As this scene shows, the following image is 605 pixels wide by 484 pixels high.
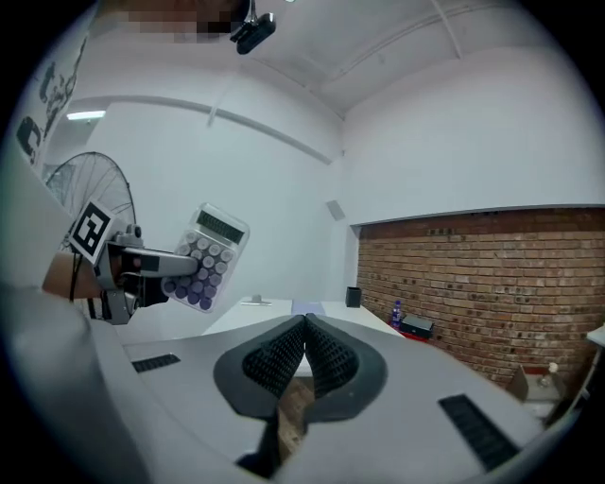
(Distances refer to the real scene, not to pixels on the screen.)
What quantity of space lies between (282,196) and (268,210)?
0.200 meters

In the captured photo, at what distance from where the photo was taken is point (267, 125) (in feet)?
3.779

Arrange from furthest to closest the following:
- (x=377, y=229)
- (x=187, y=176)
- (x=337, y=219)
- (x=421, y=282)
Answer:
(x=337, y=219), (x=377, y=229), (x=421, y=282), (x=187, y=176)

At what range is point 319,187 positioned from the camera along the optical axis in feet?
5.203

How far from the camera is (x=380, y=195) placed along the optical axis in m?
1.323

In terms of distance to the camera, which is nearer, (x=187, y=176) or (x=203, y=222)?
(x=203, y=222)

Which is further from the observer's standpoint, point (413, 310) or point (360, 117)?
point (360, 117)

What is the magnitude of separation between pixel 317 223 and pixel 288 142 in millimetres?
944

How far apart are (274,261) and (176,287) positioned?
1096 mm

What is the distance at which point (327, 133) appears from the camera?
1631 millimetres

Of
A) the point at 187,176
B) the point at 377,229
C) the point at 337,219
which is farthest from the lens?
the point at 337,219

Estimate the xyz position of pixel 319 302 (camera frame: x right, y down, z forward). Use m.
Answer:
(0.116, 0.449, 0.990)

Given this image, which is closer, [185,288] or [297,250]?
[185,288]

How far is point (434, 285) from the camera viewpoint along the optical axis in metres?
0.947

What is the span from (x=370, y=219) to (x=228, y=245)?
1461 mm

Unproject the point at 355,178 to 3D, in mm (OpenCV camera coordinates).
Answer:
(625, -764, 1588)

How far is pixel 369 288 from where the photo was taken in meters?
1.476

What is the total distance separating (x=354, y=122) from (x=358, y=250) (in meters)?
1.839

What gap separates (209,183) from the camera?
0.949 metres

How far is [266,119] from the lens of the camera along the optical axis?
114.0 cm

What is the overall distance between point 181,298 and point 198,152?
1264mm

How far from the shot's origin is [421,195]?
99.8 centimetres

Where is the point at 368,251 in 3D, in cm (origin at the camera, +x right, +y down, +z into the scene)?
(73.2, 12.0, 155.0)
